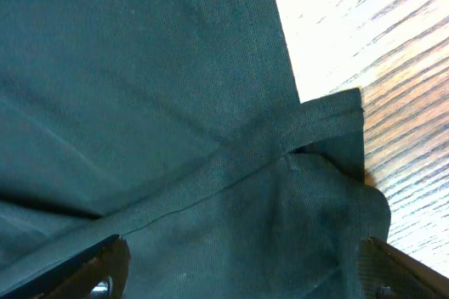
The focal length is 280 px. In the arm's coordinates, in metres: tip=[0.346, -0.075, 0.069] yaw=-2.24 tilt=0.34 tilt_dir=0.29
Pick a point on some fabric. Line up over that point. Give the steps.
Fabric: at (151, 142)
Going straight down, the gripper lands at: (278, 179)
Error right in the image ≈ -0.089 m
Error up in the image ≈ 0.016 m
Image right, in the arm's axes = (cos(yaw), sin(yaw)) = (cos(-2.24), sin(-2.24)) = (-0.620, -0.784)
Image up, in the arm's axes = (-sin(yaw), cos(yaw)) = (0.784, -0.620)
Move = error right × image right + error up × image up = -0.089 × (-0.620, -0.784) + 0.016 × (0.784, -0.620) = (0.068, 0.060) m
Goal = tip + move = (0.346, -0.075) + (0.068, 0.060) = (0.414, -0.015) m
Distance to move = √(0.068² + 0.060²) = 0.091 m
Lined up before the move (within 0.02 m)? 0.091 ≥ 0.02, so no
